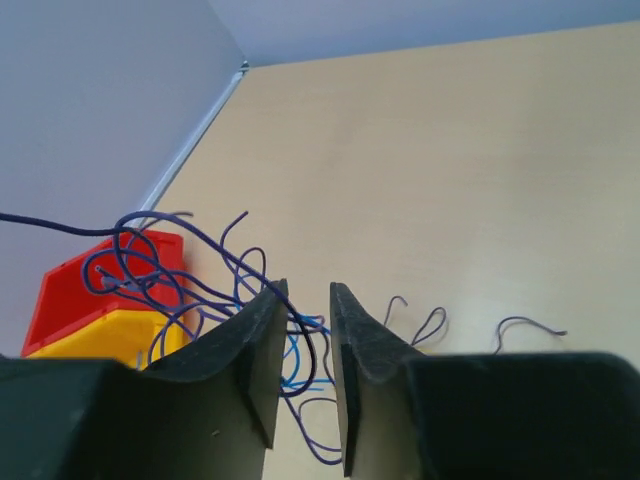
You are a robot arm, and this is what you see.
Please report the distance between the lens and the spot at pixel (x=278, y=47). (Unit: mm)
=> 693 mm
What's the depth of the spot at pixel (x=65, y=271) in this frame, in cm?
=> 49.4 cm
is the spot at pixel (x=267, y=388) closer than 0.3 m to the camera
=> Yes
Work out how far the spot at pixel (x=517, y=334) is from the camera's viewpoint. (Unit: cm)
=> 31.0 cm
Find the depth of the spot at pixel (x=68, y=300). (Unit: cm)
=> 49.8 cm
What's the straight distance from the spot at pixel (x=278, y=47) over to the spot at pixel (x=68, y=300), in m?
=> 0.528 m
